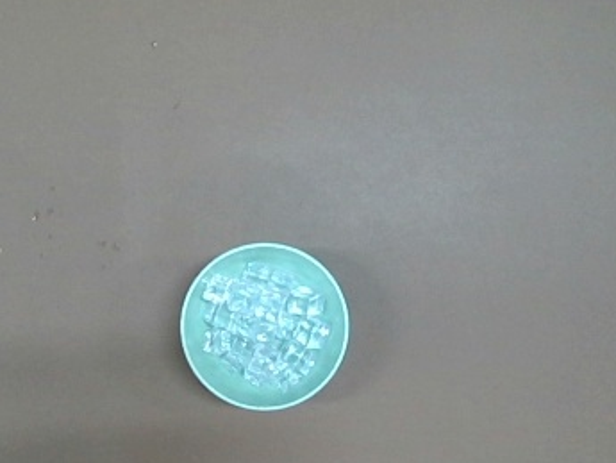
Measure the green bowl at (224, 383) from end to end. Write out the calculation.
Actual span ≈ 13.6 cm
Endpoints: (181, 327), (349, 327)
Span in the image = 349 − 181 = 168 px
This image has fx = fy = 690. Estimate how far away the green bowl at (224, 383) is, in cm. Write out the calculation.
Distance = focal length × actual span / span in the image = 690 × 13.6 / 168 = 55.9 cm
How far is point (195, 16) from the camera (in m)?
0.575
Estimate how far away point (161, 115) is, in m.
0.582
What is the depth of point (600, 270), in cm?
60.5
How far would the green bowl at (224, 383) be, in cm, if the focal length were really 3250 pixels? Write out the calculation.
Distance = focal length × actual span / span in the image = 3250 × 13.6 / 168 = 263.1 cm
